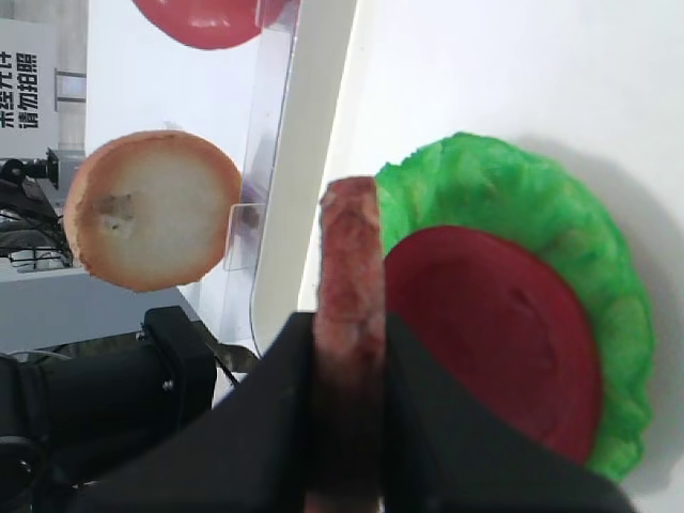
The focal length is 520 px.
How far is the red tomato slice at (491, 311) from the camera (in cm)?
14.8
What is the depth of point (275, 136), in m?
0.304
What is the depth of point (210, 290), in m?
0.396
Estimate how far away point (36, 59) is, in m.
2.584
